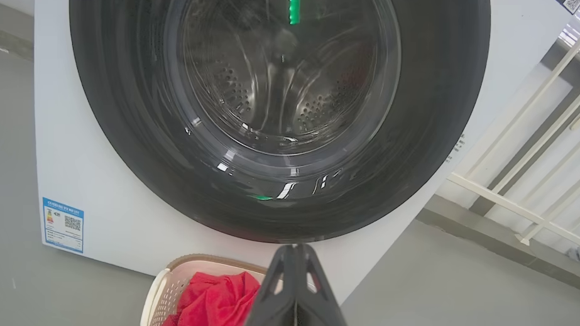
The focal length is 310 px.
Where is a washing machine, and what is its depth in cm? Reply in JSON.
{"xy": [257, 108], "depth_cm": 45.4}
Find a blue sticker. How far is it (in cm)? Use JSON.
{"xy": [64, 218], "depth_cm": 51.0}
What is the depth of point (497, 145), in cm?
138.2
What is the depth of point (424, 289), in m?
0.959
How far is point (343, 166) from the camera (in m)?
0.443
